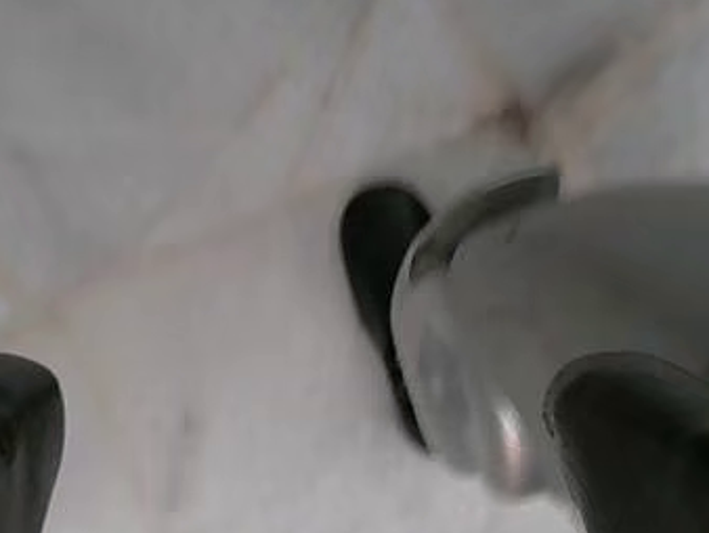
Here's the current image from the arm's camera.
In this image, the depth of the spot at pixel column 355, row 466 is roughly 625 mm.
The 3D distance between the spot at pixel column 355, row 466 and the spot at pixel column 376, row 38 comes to 304 mm.
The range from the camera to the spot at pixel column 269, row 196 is 602 mm.
